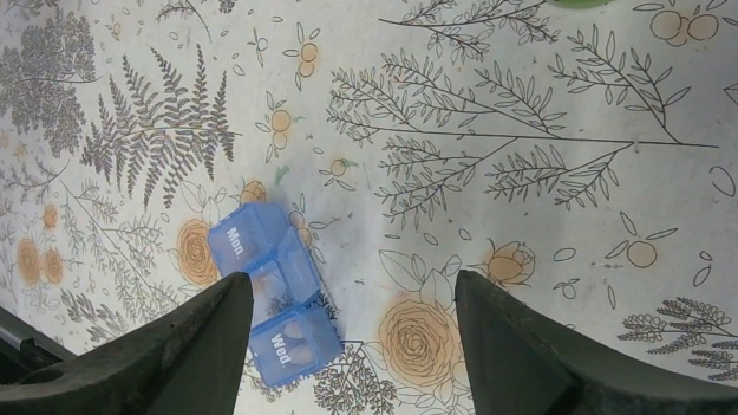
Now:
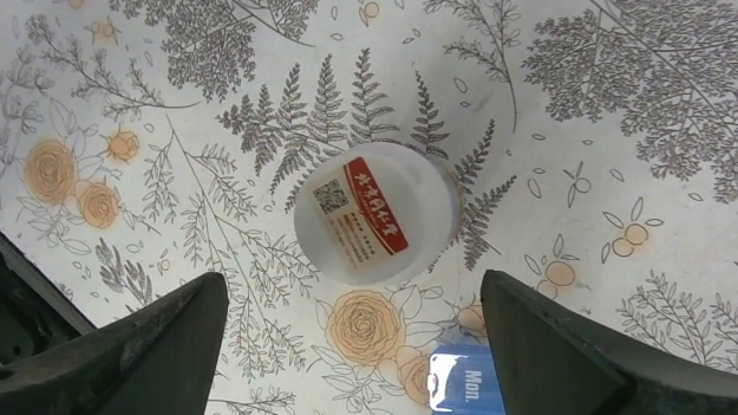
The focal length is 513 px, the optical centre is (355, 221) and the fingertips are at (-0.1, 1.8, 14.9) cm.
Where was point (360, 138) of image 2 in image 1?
[143, 118]
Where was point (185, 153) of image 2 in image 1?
[75, 197]
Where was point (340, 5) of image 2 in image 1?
[103, 39]
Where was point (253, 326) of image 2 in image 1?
[146, 297]
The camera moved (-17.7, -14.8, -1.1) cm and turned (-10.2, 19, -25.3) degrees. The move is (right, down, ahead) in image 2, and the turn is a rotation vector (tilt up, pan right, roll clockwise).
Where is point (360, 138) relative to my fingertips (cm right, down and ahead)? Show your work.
Match in image 1: (143, 118)
Lens distortion: small
Without the rotation = (143, 118) rotated by (10.2, -19, 25.3) degrees = (-5, -166)
Parallax in x = -5 - 360 = -365 px
Pixels from centre = -5 - 355 = -360 px
Depth = (focal length * move right - pixels from centre * move ahead) / parallax = (513 * (-17.7) - (-360) * (-1.1)) / (-365) = (-9080.1 - 396) / (-365) = -9476.1 / (-365) = 26.0 cm
Right of the camera = (x - centre x) * depth / focal length = (360 - 355) * 26.0 / 513 = 0.3 cm
Down from the camera = (y - centre y) * depth / focal length = (138 - 221) * 26.0 / 513 = -4.2 cm
From the fingertips = (right, down, depth) - fingertips = (0.3, -4.2, 26.0) - (-0.1, 1.8, 14.9) = (0.4, -6.0, 11.1) cm
Between the fingers? no
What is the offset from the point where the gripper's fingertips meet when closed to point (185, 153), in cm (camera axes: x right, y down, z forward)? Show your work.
Match in image 1: (75, 197)
Lens distortion: small
Without the rotation = (75, 197) rotated by (10.2, -19, 25.3) degrees = (-147, -123)
Parallax in x = -147 - 185 = -332 px
Pixels from centre = -147 - 355 = -502 px
Depth = (focal length * move right - pixels from centre * move ahead) / parallax = (513 * (-17.7) - (-502) * (-1.1)) / (-332) = (-9080.1 - 552.2) / (-332) = -9632.3 / (-332) = 29.0 cm
Right of the camera = (x - centre x) * depth / focal length = (185 - 355) * 29.0 / 513 = -9.6 cm
Down from the camera = (y - centre y) * depth / focal length = (153 - 221) * 29.0 / 513 = -3.8 cm
From the fingertips = (right, down, depth) - fingertips = (-9.6, -3.8, 29.0) - (-0.1, 1.8, 14.9) = (-9.5, -5.6, 14.1) cm
Between the fingers? no
